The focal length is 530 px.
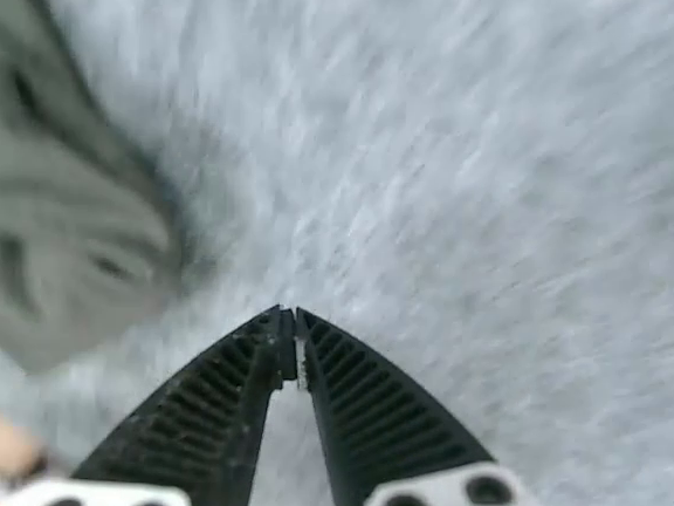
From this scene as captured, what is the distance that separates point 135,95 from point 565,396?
0.557 ft

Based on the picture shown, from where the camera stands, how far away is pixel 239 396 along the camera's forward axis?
101 mm

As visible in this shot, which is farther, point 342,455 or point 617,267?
point 617,267

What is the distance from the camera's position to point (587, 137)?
151mm

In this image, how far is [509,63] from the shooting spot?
0.142 m

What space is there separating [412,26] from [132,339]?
0.414 ft

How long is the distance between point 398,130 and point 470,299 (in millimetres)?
60

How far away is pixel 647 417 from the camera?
0.195 m

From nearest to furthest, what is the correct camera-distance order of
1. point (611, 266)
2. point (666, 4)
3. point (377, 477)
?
point (377, 477), point (666, 4), point (611, 266)

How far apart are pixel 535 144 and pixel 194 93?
0.095 metres

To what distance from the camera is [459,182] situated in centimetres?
15.5

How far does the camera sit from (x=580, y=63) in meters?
0.142

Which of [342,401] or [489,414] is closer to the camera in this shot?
[342,401]

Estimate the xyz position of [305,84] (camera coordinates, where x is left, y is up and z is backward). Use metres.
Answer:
(0.008, 0.045, -0.142)

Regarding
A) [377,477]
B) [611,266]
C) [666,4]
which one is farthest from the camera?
[611,266]

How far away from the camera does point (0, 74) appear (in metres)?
0.138

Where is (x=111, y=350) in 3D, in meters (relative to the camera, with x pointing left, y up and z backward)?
(0.074, -0.032, -0.173)

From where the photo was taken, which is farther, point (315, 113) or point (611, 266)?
point (611, 266)

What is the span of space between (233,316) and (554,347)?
0.352ft

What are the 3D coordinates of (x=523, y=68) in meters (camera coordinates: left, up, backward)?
(-0.049, 0.049, -0.142)

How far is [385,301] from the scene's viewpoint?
0.170 metres

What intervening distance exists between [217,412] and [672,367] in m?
0.165

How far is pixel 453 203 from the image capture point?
158 millimetres
